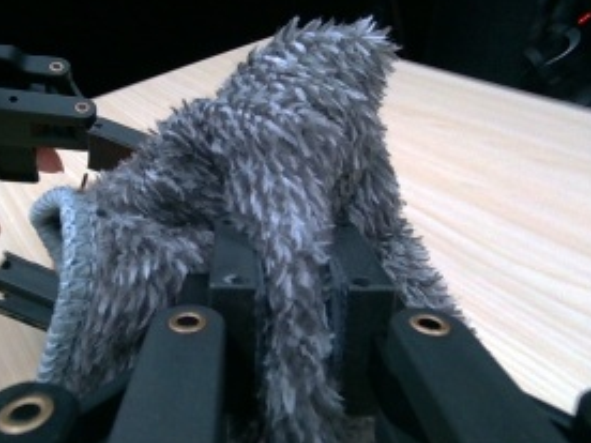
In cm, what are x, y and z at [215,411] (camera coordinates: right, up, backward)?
(-0.9, -2.1, -5.2)

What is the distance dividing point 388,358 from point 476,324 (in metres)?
0.22

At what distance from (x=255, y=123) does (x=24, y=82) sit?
13.2 centimetres

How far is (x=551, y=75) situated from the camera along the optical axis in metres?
1.63

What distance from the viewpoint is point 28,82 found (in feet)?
0.56

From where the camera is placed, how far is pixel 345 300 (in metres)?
0.08

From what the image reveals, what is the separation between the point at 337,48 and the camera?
97 mm

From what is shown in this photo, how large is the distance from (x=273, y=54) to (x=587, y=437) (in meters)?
0.08

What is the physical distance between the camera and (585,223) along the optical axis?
1.104ft

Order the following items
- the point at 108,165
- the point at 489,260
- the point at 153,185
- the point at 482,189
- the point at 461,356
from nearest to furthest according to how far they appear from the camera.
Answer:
1. the point at 461,356
2. the point at 153,185
3. the point at 108,165
4. the point at 489,260
5. the point at 482,189

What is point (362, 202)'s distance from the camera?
0.341ft

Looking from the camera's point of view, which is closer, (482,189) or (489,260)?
(489,260)

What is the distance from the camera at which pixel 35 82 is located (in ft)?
0.56

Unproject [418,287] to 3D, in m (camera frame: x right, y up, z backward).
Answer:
(0.026, -0.014, -0.105)

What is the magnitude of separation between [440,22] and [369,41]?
149.4 cm

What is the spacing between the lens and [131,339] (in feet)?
0.28

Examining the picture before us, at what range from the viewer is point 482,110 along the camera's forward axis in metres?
0.47

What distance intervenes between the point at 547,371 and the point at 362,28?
0.22 meters

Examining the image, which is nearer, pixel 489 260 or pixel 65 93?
pixel 65 93

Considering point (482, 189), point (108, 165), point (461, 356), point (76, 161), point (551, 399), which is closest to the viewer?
point (461, 356)

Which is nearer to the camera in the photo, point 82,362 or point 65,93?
point 82,362

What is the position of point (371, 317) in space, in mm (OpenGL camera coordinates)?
(12, -15, -76)

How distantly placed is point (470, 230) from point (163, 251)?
0.28 meters
